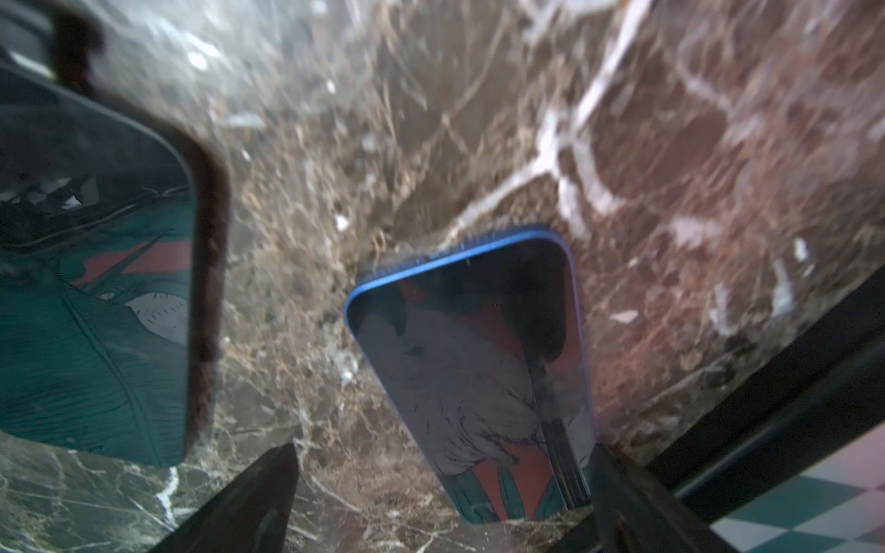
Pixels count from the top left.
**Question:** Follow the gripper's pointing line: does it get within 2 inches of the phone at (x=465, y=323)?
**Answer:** Yes

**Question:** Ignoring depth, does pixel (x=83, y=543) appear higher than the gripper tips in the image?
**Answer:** No

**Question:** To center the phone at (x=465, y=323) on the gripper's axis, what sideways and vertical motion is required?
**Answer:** Right by 1 centimeter; up by 3 centimeters

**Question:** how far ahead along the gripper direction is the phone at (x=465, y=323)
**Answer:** Around 2 centimeters

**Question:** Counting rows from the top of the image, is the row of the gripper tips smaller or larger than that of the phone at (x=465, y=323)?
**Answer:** Larger

